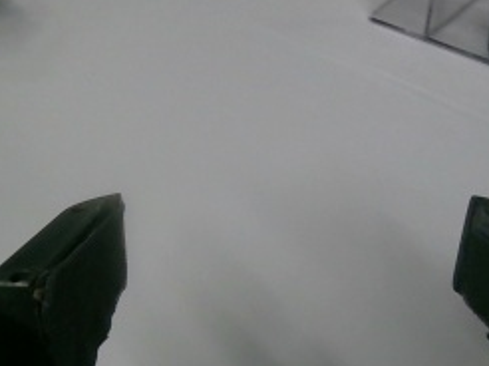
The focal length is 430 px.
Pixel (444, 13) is 1.9 cm above the table.
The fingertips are 6.0 cm off the table.
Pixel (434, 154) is 0.0 cm above the table.
